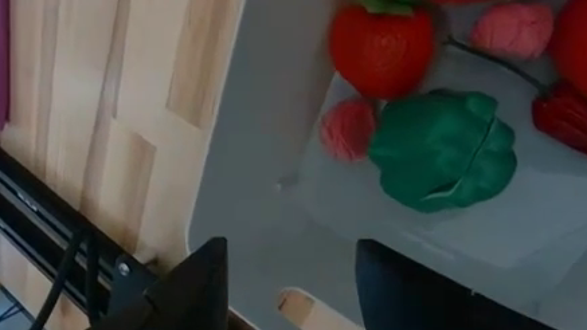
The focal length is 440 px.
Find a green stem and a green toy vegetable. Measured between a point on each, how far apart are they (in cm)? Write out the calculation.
Green stem: pixel (452, 42), depth ≈ 17.2 cm
Green toy vegetable: pixel (442, 154), depth ≈ 14.4 cm
Offset in the image plane ≈ 5.0 cm
Depth offset = 17.2 - 14.4 = 2.8 cm
Distance = √(offset in the image plane² + depth offset²) = √(5.0² + 2.8²) = 5.7 cm
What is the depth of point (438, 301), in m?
0.072
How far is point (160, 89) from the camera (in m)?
0.273
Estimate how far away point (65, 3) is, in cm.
29.7
